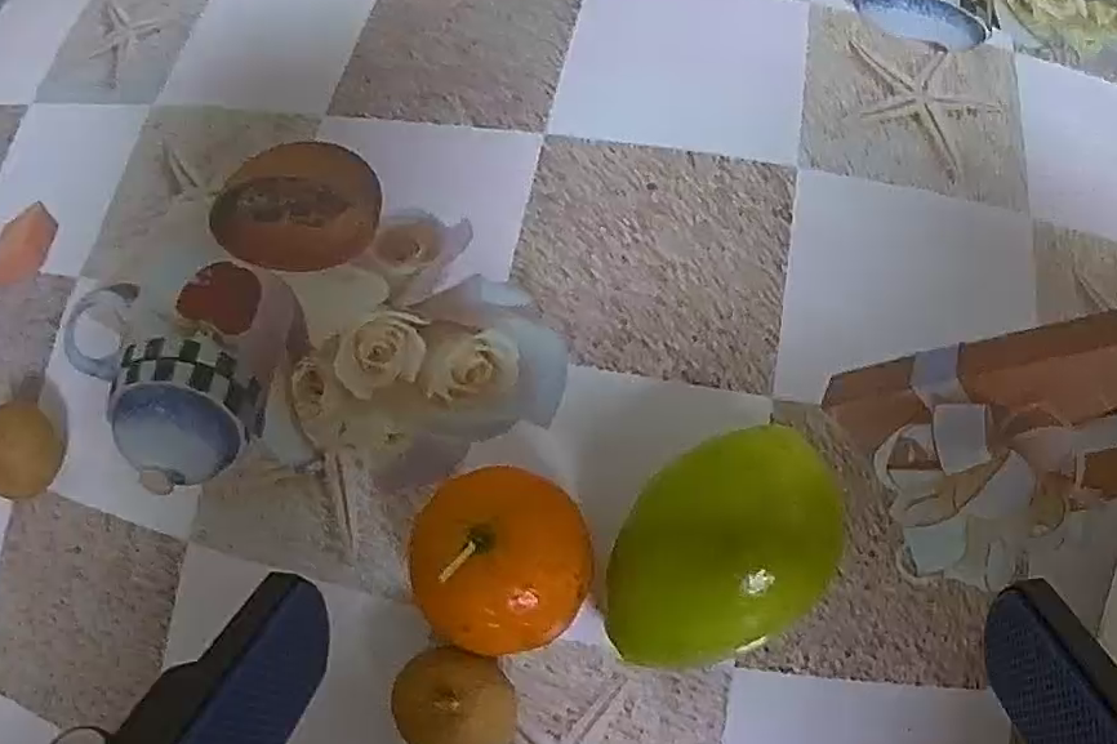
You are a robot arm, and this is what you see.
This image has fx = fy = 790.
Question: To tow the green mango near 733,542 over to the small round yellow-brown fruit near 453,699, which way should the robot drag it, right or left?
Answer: left

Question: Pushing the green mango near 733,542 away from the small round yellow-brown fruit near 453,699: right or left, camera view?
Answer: right

